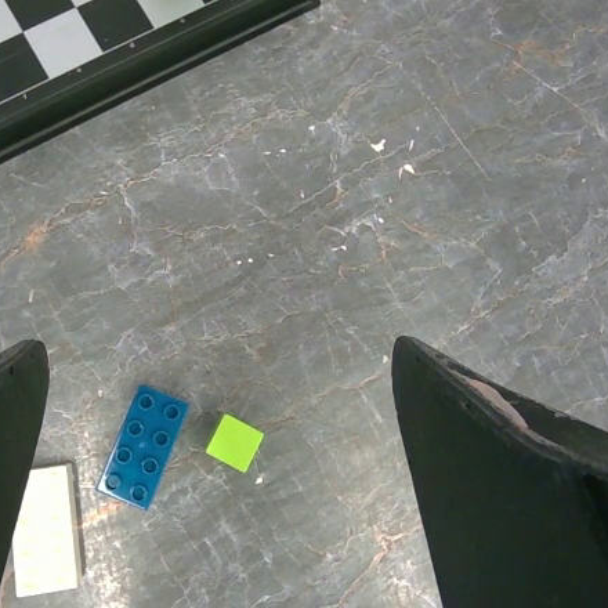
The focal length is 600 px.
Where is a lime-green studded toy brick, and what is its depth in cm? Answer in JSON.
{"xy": [234, 445], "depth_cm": 32.9}
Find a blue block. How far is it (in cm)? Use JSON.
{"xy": [156, 413], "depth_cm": 34.4}
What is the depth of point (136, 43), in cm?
36.1
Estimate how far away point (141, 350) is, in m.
0.360
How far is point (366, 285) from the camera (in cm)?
37.8
